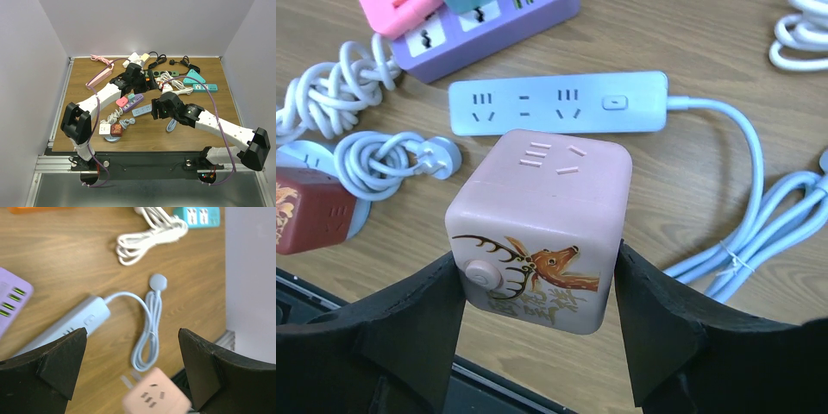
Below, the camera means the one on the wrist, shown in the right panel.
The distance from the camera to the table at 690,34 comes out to 27.3 centimetres.
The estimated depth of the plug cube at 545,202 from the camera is 10.7 centimetres.
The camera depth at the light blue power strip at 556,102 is 26.4 centimetres.
